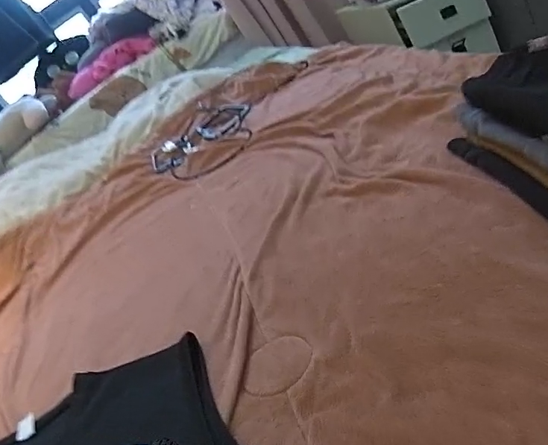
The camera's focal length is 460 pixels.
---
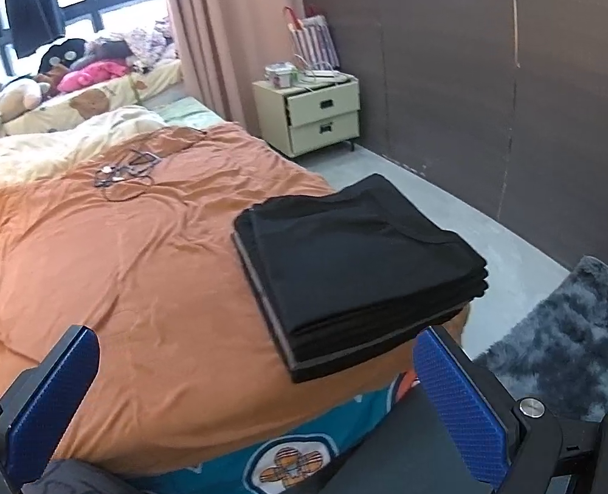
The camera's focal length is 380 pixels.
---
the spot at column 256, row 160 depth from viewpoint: 97 centimetres.
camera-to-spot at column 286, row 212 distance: 64 centimetres.
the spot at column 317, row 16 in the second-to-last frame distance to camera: 152 centimetres.
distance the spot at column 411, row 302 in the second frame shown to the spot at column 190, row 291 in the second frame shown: 34 centimetres.
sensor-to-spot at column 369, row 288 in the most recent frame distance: 47 centimetres.
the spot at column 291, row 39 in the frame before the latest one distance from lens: 151 centimetres.
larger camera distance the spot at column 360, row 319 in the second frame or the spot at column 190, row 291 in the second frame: The spot at column 190, row 291 in the second frame.
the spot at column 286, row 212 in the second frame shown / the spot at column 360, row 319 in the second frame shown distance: 25 centimetres.
